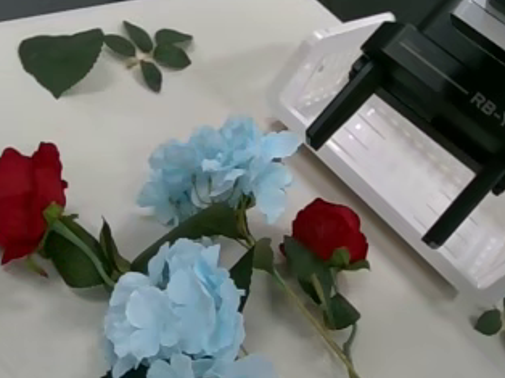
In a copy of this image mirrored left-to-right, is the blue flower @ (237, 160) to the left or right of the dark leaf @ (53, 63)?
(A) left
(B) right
A
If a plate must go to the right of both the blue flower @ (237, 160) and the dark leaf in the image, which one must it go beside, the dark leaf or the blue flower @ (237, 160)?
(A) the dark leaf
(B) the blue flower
B
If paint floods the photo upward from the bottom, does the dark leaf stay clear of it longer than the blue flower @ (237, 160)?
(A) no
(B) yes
B
